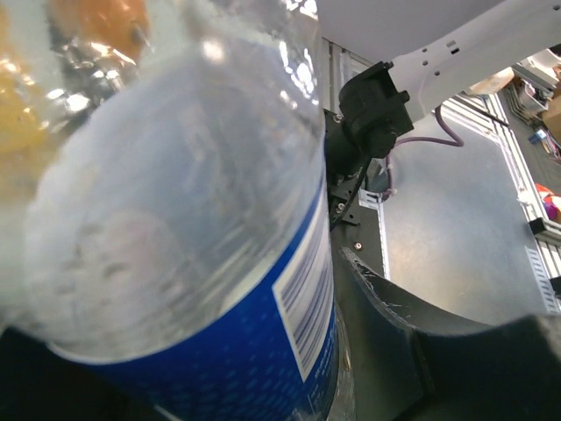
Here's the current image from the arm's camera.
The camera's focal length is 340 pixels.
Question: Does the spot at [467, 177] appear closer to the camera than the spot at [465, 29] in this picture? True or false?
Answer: False.

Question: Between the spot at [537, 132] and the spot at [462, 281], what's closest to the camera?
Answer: Comparing the spot at [537, 132] and the spot at [462, 281], the smaller distance from the camera belongs to the spot at [462, 281].

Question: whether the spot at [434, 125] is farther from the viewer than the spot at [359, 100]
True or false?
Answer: True.

